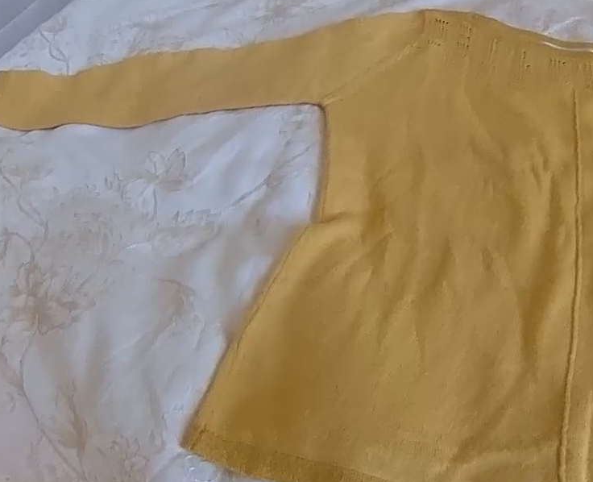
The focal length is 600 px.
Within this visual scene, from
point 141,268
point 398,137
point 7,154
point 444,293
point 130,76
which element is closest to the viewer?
point 444,293

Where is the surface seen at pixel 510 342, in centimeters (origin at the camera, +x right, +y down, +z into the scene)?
(12.6, 5.7, 33.3)

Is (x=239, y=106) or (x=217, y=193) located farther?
(x=239, y=106)

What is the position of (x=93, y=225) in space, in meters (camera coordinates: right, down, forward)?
(-0.156, -0.017, 0.447)

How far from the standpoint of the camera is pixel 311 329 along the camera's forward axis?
0.36 meters

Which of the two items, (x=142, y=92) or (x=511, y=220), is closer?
(x=511, y=220)

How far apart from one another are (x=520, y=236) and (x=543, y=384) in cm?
10.9

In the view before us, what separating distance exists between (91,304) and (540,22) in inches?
18.99

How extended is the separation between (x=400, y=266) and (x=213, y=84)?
11.01 inches

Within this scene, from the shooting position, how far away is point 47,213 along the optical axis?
0.46 m

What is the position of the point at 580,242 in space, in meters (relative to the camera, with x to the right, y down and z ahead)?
(0.187, -0.005, 0.367)

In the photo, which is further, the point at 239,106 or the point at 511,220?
the point at 239,106

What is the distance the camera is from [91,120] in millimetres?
555

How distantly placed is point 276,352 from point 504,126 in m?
0.25

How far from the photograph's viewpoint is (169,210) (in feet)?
1.49

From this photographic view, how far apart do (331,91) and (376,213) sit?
147 millimetres

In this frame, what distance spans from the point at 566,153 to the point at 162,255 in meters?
0.31

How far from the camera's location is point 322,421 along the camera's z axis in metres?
0.32

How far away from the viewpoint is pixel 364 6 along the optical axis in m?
0.61

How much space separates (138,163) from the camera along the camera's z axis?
19.66 inches

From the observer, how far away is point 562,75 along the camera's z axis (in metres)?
0.48

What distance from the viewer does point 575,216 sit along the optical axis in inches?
15.00

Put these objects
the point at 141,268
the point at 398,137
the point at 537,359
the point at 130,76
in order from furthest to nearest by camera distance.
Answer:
the point at 130,76 → the point at 398,137 → the point at 141,268 → the point at 537,359
